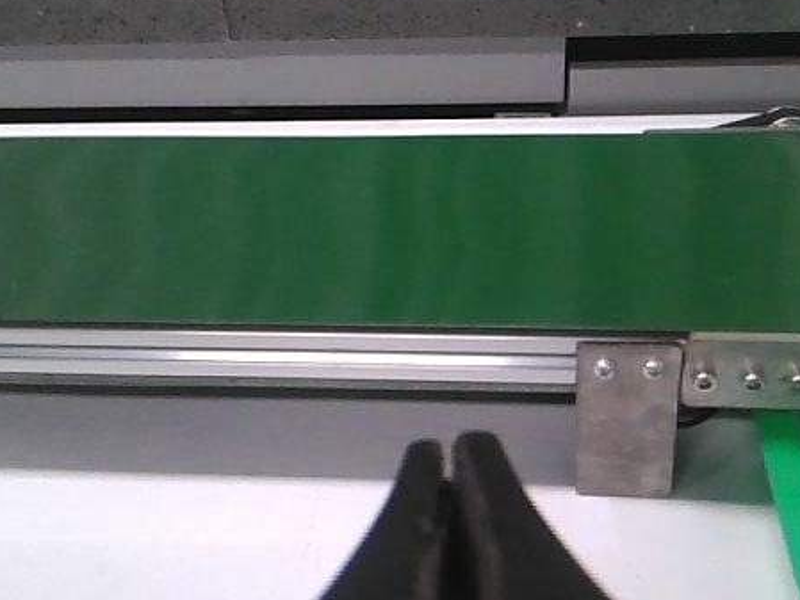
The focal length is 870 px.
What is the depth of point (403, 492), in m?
0.097
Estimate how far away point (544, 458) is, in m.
0.337
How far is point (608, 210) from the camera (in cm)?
35.0
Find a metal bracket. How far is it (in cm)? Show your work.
Position in the image: (626, 380)
Edge pixels: (578, 420), (676, 420)
Size in the image = 676 - 578 = 98 px
Actual size ≈ 3.3 cm
Distance from the camera = focal length × actual size / size in the image = 870 × 3.3 / 98 = 29.3 cm
